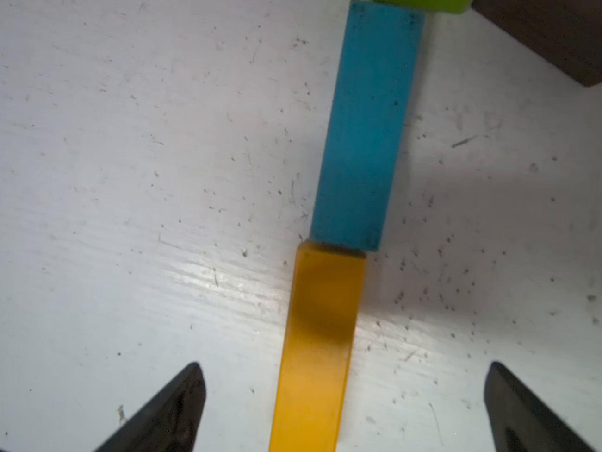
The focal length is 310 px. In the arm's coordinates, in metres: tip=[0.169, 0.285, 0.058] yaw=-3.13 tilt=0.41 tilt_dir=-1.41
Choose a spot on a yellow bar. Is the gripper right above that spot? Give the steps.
Yellow bar: at (318, 359)
Where the gripper would land: (353, 326)
Offset right in the image ≈ -0.015 m
Offset up in the image ≈ -0.014 m
Image right, in the arm's axes = (cos(yaw), sin(yaw)) = (cos(-3.13), sin(-3.13)) = (-1.000, -0.012)
Image up, in the arm's axes = (-sin(yaw), cos(yaw)) = (0.012, -1.000)
Move = offset right × image right + offset up × image up = -0.015 × (-1.000, -0.012) + (-0.014) × (0.012, -1.000) = (0.015, 0.014) m
Target = tip + move = (0.169, 0.285) + (0.015, 0.014) = (0.184, 0.299) m
Length of the move = √(0.015² + 0.014²) = 0.021 m
Lined up (within 0.02 m)? 0.021 ≥ 0.02, so no
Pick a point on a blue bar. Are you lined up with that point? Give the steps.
Blue bar: at (369, 124)
Where the gripper would land: (353, 326)
Offset right in the image ≈ 0.006 m
Offset up in the image ≈ 0.078 m
Image right, in the arm's axes = (cos(yaw), sin(yaw)) = (cos(-3.13), sin(-3.13)) = (-1.000, -0.012)
Image up, in the arm's axes = (-sin(yaw), cos(yaw)) = (0.012, -1.000)
Move = offset right × image right + offset up × image up = 0.006 × (-1.000, -0.012) + 0.078 × (0.012, -1.000) = (-0.005, -0.078) m
Target = tip + move = (0.169, 0.285) + (-0.005, -0.078) = (0.164, 0.207) m
Length of the move = √((-0.005)² + (-0.078)²) = 0.078 m
Lined up (within 0.02 m)? 0.078 ≥ 0.02, so no
